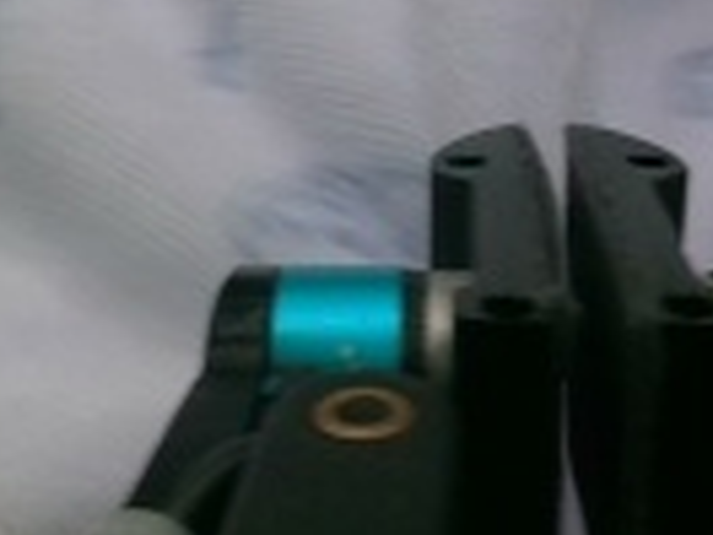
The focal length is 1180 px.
At what distance from the camera does point (56,348) appear, in centimeters?
13.3 cm
At what distance from the camera does point (29,359) appear, in centimeters?
13.1 cm
At what distance from the camera does point (153,402) appear, in centimeters?
12.7 cm
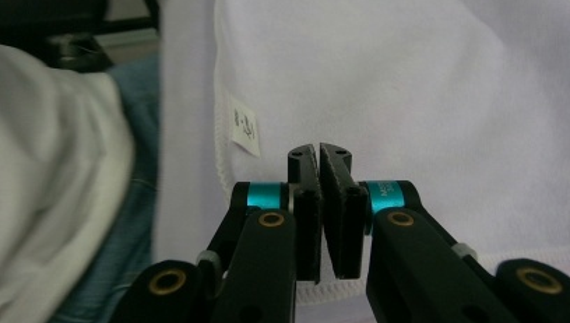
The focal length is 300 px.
At what distance from the camera does the towel at (424,90) appear, in centimeters?
23.2 cm
At what distance from the camera does point (389,202) appear, in centimeters?
8.1 cm
At what distance from the camera does point (284,204) appear, in centimeters?
8.4 cm
